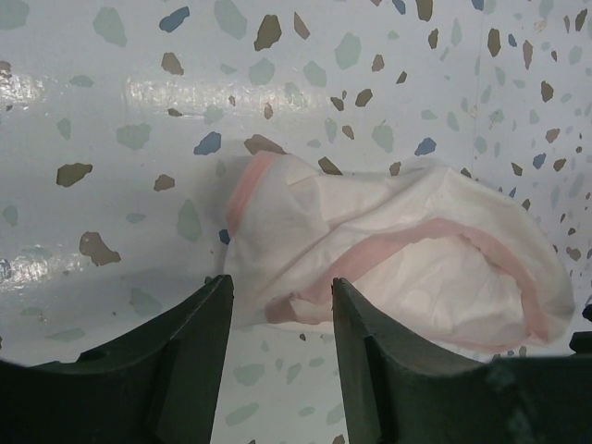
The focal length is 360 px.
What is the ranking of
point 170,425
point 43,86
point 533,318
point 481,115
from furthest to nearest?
point 533,318 > point 481,115 > point 43,86 > point 170,425

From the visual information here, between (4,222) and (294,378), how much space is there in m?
0.177

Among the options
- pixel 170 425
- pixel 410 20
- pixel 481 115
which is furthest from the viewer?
pixel 481 115

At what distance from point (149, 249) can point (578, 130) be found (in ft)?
1.232

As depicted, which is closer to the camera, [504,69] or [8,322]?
[8,322]

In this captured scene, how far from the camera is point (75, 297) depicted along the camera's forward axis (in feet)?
0.545

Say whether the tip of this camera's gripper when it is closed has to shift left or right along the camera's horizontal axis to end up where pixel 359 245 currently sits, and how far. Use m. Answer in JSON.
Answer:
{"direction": "right", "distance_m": 0.042}

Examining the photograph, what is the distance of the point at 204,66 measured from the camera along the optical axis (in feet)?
0.570

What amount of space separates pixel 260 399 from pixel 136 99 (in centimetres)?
18.2

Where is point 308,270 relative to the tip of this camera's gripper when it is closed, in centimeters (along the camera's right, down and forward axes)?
(1.2, 0.1, 5.1)

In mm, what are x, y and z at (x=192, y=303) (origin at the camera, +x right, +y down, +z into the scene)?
(-33, 24, 109)

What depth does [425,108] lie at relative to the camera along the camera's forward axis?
24.1cm

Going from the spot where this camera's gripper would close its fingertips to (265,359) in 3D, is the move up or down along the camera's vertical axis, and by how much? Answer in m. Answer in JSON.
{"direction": "down", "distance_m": 0.057}

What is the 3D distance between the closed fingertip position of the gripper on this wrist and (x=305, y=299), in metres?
0.057

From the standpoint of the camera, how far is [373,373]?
0.239 feet

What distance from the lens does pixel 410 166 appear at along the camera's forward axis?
0.799 ft

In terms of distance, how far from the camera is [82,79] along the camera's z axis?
0.500ft

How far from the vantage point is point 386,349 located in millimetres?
77

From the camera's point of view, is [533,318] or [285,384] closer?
[285,384]

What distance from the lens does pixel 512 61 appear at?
0.891ft

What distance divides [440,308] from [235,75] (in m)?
0.208

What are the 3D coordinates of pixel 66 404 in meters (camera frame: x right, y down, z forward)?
(-0.031, 0.024, 0.047)

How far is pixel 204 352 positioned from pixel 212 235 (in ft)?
0.310

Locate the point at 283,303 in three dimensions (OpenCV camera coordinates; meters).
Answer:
(-0.010, 0.043, 0.196)

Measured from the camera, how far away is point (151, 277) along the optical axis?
180mm

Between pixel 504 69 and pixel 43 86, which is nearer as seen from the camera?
pixel 43 86

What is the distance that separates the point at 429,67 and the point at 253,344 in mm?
209
